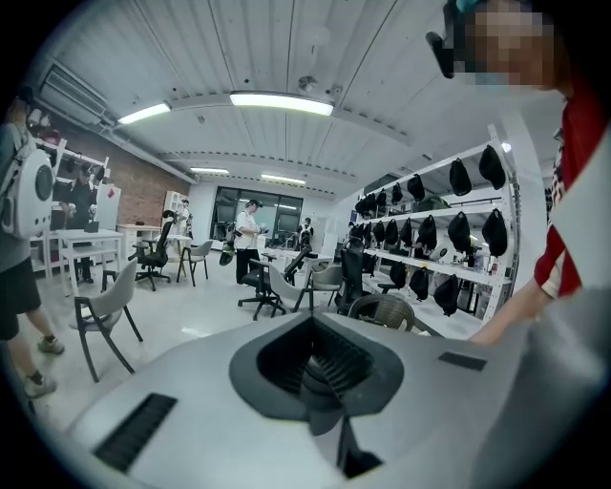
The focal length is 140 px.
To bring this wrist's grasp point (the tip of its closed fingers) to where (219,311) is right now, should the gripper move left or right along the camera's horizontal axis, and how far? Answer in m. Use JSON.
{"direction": "left", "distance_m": 1.130}

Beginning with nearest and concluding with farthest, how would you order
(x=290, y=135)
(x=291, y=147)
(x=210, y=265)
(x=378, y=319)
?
(x=378, y=319), (x=290, y=135), (x=291, y=147), (x=210, y=265)

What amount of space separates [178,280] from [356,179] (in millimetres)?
4581

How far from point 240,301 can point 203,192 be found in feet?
15.41

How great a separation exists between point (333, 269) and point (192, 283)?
2.38 metres

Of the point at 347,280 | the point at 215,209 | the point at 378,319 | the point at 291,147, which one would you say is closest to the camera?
the point at 378,319

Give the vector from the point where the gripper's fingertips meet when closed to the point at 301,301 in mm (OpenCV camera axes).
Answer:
(-72, 464, 1101)

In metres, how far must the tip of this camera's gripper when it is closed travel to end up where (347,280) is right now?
1.48

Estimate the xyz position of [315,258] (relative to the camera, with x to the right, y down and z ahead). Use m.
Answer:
(0.108, 0.244, 2.199)

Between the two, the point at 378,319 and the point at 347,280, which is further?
the point at 347,280

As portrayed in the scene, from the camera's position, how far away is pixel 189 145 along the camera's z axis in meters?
2.56

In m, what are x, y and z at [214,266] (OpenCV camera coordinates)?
(-2.334, 0.607, 3.177)

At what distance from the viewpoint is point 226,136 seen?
235.4 centimetres

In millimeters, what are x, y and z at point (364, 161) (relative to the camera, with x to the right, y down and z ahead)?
(1219, -1770, 2801)

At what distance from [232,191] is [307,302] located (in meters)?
4.84

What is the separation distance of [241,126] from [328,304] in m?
3.52

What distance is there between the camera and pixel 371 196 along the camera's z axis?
185.6 centimetres

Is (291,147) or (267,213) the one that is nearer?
(291,147)

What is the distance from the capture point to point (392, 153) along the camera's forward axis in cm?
223.7

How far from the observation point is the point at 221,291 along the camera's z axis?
6.750 ft

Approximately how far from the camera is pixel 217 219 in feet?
15.13

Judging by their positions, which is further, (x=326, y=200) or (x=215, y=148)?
(x=326, y=200)

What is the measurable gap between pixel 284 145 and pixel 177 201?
151.42 inches

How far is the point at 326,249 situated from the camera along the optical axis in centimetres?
494.4

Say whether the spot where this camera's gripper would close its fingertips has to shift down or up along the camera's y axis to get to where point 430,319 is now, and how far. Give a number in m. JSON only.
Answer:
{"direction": "down", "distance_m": 0.542}

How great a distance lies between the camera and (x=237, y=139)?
2.52 m

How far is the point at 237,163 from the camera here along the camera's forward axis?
360.6 cm
